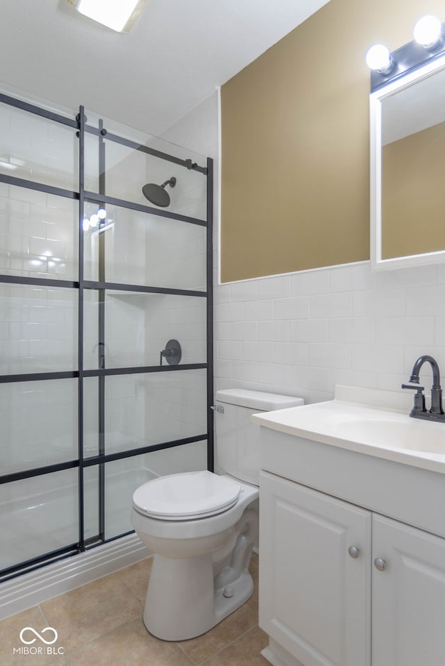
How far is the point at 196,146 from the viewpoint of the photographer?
246 cm

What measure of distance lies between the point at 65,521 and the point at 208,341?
117 cm

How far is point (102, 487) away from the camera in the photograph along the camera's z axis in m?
1.90

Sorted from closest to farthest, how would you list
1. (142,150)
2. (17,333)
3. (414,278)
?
(414,278) → (17,333) → (142,150)

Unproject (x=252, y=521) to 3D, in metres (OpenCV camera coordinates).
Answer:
(0.13, 0.84, 1.70)

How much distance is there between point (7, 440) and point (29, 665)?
2.66ft

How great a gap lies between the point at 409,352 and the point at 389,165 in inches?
27.4

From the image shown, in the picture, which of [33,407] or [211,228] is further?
[211,228]

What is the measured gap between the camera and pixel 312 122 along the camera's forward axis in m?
1.76

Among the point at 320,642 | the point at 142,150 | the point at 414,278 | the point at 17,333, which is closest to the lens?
the point at 320,642

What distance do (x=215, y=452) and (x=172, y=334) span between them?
75 centimetres

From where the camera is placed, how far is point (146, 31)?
1.85 m

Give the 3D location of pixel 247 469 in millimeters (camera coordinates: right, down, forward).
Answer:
(117, 627, 1768)

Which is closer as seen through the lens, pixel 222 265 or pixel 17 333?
pixel 17 333

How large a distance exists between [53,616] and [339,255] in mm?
1882

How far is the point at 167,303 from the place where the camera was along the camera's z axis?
7.02 feet

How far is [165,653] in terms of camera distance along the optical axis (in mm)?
1355

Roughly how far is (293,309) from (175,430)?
97cm

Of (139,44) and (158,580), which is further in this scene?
(139,44)

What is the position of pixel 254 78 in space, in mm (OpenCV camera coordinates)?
(173, -1362, 2055)

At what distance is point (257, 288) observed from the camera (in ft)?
6.63

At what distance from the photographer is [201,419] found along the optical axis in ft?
7.46

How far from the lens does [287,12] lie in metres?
1.75
